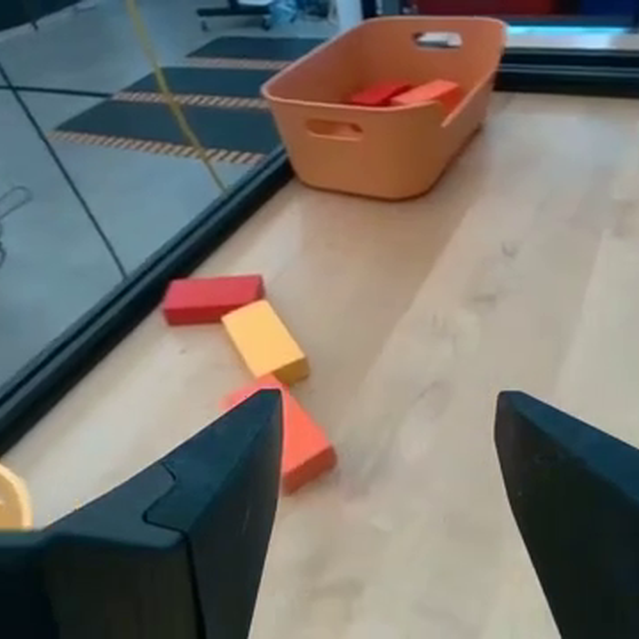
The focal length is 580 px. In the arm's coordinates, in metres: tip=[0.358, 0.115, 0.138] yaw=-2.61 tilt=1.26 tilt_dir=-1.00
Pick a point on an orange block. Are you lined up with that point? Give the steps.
Orange block: pixel (306, 446)
Going straight down, the gripper lands: below the image
Error right in the image ≈ -0.039 m
Error up in the image ≈ 0.099 m
Image right, in the arm's axes = (cos(yaw), sin(yaw)) = (cos(-2.61), sin(-2.61)) = (-0.862, -0.507)
Image up, in the arm's axes = (-sin(yaw), cos(yaw)) = (0.507, -0.862)
Move = error right × image right + error up × image up = -0.039 × (-0.862, -0.507) + 0.099 × (0.507, -0.862) = (0.084, -0.066) m
Target = tip + move = (0.358, 0.115) + (0.084, -0.066) = (0.442, 0.049) m
Distance to move = √(0.084² + (-0.066)²) = 0.107 m
Lined up (within 0.02 m)? 0.107 ≥ 0.02, so no
